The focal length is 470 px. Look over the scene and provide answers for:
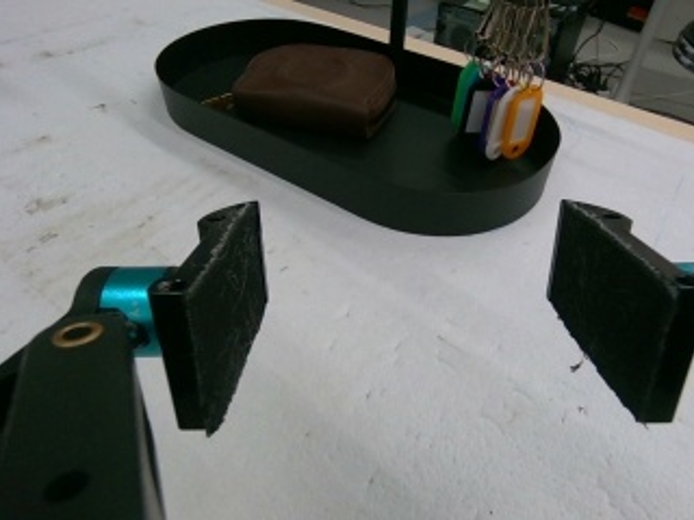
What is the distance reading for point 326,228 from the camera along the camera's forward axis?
0.26 meters

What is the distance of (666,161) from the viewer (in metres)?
0.31

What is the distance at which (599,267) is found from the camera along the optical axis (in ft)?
0.29

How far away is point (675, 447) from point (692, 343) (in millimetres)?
137

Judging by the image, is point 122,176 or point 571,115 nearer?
point 122,176

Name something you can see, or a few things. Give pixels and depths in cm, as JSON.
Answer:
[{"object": "shared oval black metal tray", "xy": [432, 206], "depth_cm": 24.2}]

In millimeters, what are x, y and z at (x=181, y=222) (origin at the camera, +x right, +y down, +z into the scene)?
(-91, -21, 263)

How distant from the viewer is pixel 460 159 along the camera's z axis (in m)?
0.31

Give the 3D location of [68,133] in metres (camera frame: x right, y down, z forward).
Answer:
(-0.189, -0.087, 0.329)

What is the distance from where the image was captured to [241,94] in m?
0.32

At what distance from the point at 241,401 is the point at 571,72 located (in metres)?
2.05

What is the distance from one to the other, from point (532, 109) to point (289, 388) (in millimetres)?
204

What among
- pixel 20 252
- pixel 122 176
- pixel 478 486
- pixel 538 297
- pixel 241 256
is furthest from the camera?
pixel 122 176

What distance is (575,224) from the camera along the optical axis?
0.324 ft

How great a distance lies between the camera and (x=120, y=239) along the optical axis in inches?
9.99

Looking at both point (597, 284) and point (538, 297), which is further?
point (538, 297)

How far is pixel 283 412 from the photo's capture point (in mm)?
184

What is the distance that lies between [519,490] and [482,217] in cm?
13.5
